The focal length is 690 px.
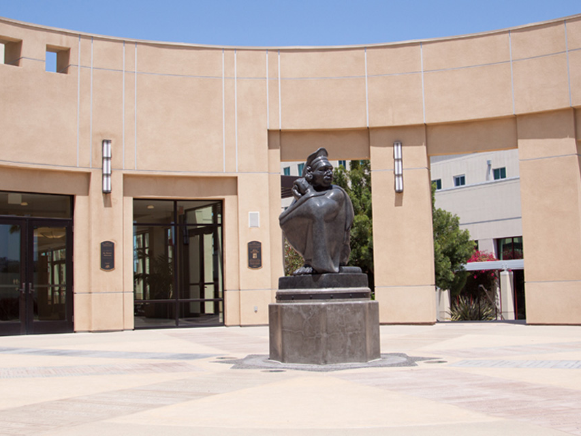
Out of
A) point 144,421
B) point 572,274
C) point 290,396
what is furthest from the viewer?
point 572,274

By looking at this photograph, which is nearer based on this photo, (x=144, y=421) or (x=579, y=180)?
(x=144, y=421)

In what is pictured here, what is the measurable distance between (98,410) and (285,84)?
44.0 feet

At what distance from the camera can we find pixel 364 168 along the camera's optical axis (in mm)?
29612

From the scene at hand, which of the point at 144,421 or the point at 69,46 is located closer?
the point at 144,421

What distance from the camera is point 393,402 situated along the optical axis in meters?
5.97

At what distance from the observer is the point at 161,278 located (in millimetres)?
17997

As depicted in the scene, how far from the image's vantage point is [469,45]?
17431 mm

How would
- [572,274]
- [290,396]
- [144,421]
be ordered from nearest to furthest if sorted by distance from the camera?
[144,421] → [290,396] → [572,274]

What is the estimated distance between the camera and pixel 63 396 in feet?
21.9

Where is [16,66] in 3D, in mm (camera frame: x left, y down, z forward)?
(6541, -3620, 16402)

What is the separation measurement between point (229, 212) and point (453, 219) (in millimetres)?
15077

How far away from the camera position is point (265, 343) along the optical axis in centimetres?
1283

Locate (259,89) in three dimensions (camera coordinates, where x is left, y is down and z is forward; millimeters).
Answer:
(828, -3391, 18168)

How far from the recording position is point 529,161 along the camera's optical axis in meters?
16.9

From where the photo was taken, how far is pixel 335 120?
1801 centimetres

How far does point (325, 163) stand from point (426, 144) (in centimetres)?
886

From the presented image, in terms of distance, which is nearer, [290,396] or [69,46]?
[290,396]

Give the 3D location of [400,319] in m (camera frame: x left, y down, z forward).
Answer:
(-2.78, 2.58, 17.47)

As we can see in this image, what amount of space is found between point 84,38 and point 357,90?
23.0ft

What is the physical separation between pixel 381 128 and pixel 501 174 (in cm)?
2753

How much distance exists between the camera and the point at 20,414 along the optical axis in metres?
5.70

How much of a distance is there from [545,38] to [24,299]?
550 inches
